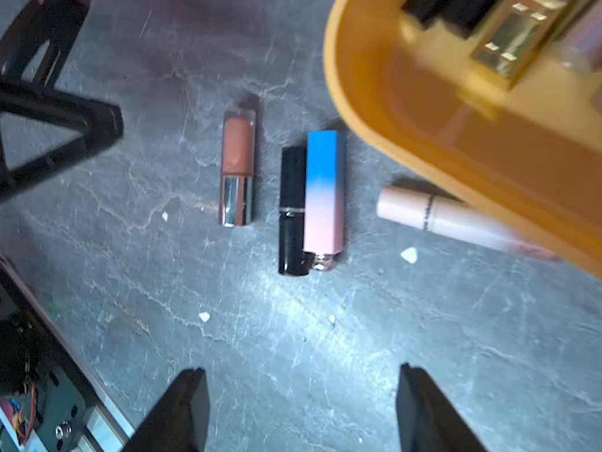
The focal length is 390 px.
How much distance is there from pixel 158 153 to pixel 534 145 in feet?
0.870

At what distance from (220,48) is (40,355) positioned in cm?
31.0

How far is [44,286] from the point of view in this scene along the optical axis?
386 mm

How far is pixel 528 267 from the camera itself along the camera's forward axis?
209 millimetres

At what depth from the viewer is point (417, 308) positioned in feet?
0.773

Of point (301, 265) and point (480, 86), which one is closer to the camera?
point (480, 86)

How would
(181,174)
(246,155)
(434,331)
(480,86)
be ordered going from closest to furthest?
(480,86) → (434,331) → (246,155) → (181,174)

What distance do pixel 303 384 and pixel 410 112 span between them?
0.176m

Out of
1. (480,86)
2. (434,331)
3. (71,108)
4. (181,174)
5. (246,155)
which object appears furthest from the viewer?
(181,174)

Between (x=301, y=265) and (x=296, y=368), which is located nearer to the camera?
(x=301, y=265)

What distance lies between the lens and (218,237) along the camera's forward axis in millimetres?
294

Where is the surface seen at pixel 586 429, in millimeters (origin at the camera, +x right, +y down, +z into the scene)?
(140, 91, 206)

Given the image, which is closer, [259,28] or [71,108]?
[71,108]

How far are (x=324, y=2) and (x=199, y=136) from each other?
131 millimetres

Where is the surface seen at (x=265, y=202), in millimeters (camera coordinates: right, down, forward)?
(-25, -17, 275)

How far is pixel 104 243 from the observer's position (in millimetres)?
348

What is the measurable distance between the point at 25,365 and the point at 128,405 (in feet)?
0.374

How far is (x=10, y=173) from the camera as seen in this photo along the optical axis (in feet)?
0.496

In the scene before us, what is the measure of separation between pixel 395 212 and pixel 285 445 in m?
0.166

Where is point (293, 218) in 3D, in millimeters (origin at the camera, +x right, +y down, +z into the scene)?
(-5, -6, 245)

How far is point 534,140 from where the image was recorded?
200mm

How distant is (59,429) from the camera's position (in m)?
0.360

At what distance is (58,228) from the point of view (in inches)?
14.74
